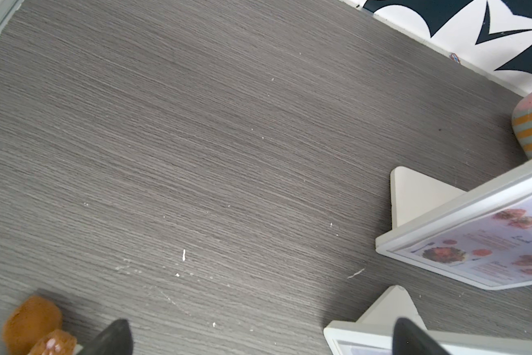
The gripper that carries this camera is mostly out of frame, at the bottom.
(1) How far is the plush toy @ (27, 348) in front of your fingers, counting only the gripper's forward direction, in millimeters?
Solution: 69 mm.
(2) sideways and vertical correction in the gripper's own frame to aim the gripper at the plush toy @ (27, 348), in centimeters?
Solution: Left 17 cm and down 11 cm.
